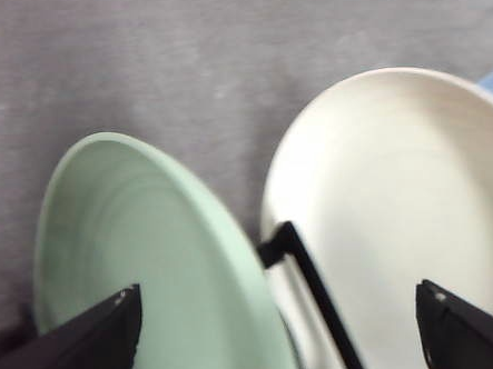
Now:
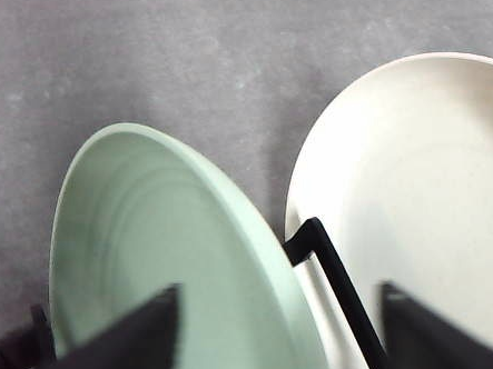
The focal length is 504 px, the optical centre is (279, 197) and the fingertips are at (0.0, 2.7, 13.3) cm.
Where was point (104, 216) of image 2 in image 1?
[87, 220]
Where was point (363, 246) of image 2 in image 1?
[336, 246]
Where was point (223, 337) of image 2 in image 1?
[199, 331]
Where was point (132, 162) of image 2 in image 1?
[114, 169]
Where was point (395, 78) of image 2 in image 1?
[359, 90]
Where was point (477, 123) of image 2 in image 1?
[435, 133]
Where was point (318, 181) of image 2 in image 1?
[292, 186]
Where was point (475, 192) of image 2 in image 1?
[436, 195]
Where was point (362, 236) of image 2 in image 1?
[335, 237]
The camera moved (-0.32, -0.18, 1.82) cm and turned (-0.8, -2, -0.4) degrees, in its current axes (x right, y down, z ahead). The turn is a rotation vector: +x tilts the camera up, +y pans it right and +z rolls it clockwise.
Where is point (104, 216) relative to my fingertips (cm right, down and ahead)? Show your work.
Match in image 1: (87, 220)
Lens distortion: small
Corrected for the turn = (87, 220) rotated by (0.8, 2, 0.4) degrees = (107, 211)
Parallax in y = 211 - 216 = -5 px, too small to triangulate
Estimated depth ≈ 23.1 cm
Right of the camera = (x - centre x) × depth / focal length = (104 - 279) × 23.1 / 504 = -8.0 cm
Down from the camera = (y - centre y) × depth / focal length = (216 - 197) × 23.1 / 504 = 0.9 cm
From the fingertips = (right, down, depth) - fingertips = (-8.0, 0.9, 23.1) - (0.0, 2.7, 13.3) = (-8.0, -1.8, 9.8) cm
Would the fingertips close on that exact spot? no
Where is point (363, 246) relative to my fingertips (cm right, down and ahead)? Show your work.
Match in image 1: (336, 246)
Lens distortion: small, but the parallax is too slight for a reliable depth
Estimated depth ≈ 29.5 cm
Right of the camera = (x - centre x) × depth / focal length = (363 - 279) × 29.5 / 504 = 4.9 cm
Down from the camera = (y - centre y) × depth / focal length = (246 - 197) × 29.5 / 504 = 2.9 cm
From the fingertips = (right, down, depth) - fingertips = (4.9, 2.9, 29.5) - (0.0, 2.7, 13.3) = (4.9, 0.2, 16.2) cm
Would the fingertips close on that exact spot? no
